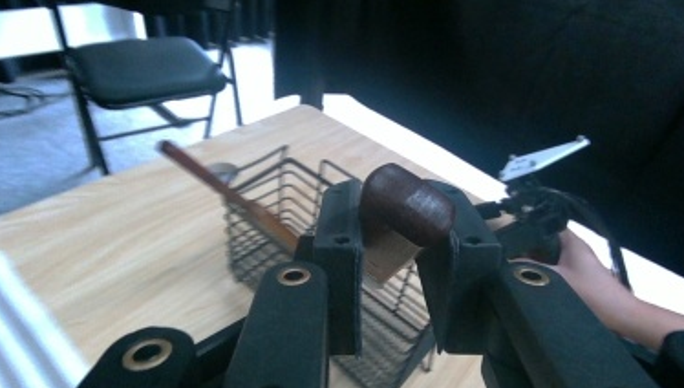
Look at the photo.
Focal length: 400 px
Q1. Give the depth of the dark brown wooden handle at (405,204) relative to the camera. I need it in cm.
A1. approximately 8.2 centimeters

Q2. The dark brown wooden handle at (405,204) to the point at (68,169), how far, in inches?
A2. approximately 67.0 inches

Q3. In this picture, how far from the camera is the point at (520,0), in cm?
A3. approximately 113.1 centimeters

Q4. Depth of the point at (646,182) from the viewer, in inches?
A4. approximately 42.2 inches

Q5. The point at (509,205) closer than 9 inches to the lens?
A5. nope

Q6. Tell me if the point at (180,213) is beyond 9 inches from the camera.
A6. yep

